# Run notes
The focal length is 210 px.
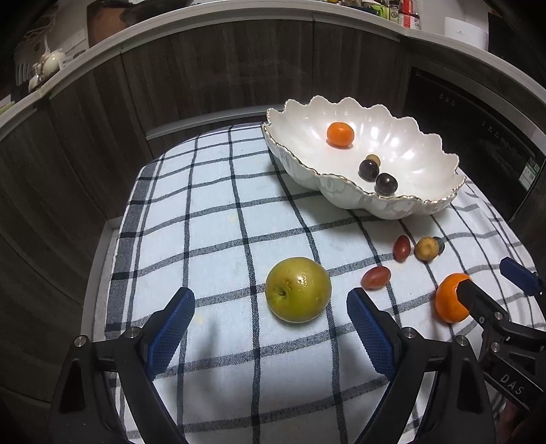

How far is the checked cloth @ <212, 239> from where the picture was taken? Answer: About 21 cm.
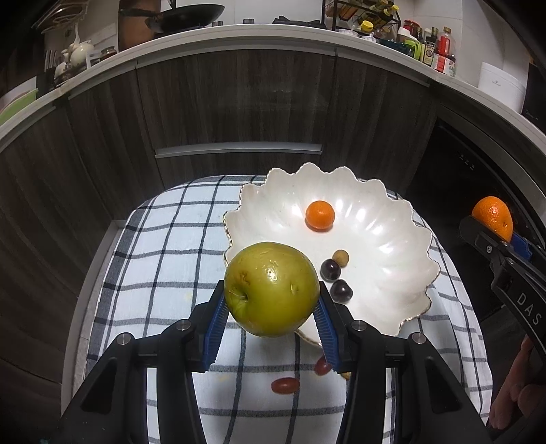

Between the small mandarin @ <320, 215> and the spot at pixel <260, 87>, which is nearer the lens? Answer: The small mandarin @ <320, 215>.
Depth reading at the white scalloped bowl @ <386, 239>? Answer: About 29 cm.
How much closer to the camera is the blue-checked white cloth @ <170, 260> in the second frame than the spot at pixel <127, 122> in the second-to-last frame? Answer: 23 cm.
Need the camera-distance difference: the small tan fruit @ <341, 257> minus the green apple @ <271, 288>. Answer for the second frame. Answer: About 18 cm.
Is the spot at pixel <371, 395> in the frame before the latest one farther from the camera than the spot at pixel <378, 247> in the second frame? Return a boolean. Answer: False
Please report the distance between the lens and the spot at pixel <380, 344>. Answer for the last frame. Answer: About 6 cm.
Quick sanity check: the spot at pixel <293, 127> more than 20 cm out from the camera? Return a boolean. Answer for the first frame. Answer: True
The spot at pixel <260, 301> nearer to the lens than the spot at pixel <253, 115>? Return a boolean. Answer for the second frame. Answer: True
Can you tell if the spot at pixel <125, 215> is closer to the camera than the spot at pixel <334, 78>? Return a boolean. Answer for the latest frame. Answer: False
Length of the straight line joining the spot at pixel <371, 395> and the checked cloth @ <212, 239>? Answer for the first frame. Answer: About 20 cm.
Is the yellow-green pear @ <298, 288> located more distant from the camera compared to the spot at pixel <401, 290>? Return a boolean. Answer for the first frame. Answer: False
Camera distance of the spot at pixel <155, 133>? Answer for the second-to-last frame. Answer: About 58 cm.
